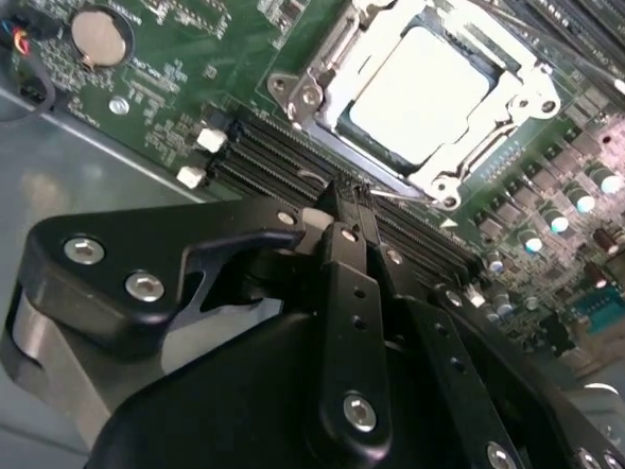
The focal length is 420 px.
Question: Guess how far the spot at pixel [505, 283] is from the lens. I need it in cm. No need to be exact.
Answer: Maybe 22 centimeters.

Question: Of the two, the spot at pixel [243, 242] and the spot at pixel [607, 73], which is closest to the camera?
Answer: The spot at pixel [243, 242].

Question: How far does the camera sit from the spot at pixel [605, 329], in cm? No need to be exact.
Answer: Looks like 22 centimeters.

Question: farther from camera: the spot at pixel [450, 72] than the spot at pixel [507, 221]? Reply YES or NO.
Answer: NO

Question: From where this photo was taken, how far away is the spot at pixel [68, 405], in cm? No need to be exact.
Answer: 7 centimeters from the camera.

